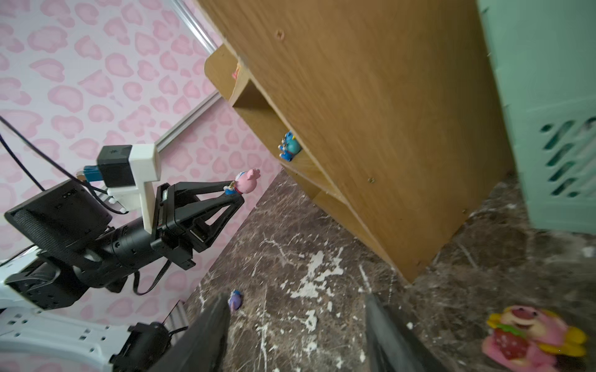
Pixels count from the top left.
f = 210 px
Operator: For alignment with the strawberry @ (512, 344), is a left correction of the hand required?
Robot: no
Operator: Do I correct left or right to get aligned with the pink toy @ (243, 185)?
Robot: left
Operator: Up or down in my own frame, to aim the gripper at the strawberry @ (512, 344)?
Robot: down
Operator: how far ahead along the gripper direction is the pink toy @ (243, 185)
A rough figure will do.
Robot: 18 cm
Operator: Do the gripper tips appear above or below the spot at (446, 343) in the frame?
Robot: above
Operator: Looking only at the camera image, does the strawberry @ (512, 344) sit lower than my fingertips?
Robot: yes
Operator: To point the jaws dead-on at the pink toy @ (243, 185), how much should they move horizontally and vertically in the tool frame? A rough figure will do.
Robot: left by 7 cm / down by 3 cm
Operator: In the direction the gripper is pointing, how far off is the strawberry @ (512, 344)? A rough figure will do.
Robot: 4 cm
